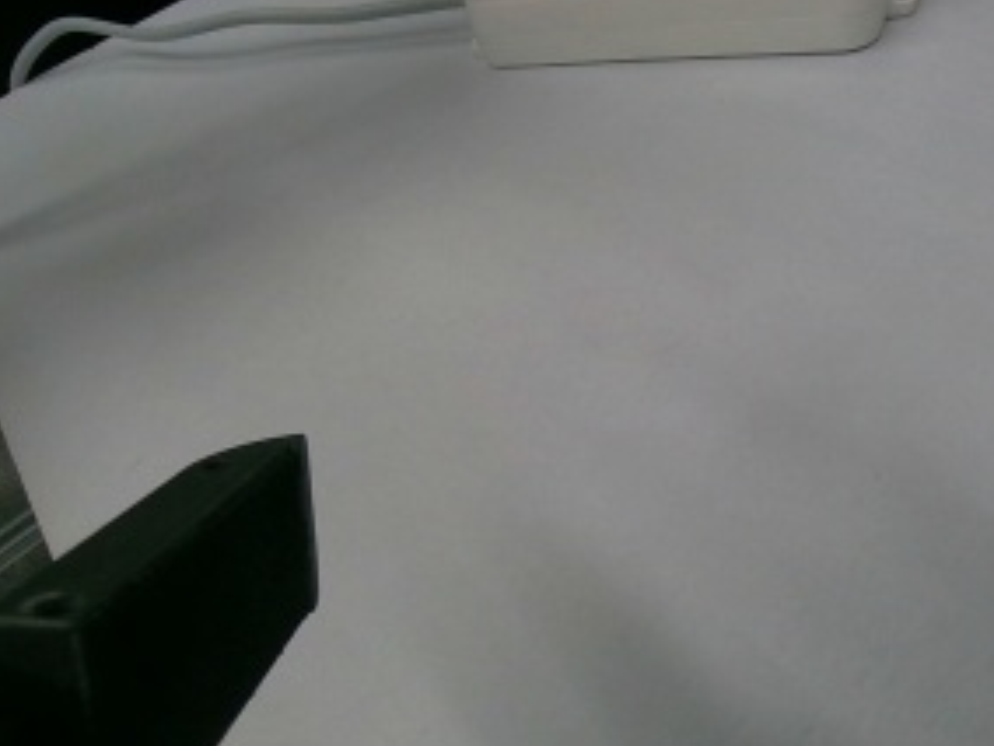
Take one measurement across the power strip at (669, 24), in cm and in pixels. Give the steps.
Real span ≈ 15.8 cm
Endpoints: (474, 24), (880, 24)
Apparent span = 880 - 474 = 406 px
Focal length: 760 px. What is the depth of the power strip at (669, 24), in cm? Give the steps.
Depth = focal length * real span / apparent span = 760 * 15.8 / 406 = 29.6 cm
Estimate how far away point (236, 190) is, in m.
0.323
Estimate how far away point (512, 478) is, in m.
0.195
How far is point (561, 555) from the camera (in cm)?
17.8
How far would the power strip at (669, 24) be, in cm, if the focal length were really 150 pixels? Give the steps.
Depth = focal length * real span / apparent span = 150 * 15.8 / 406 = 5.8 cm
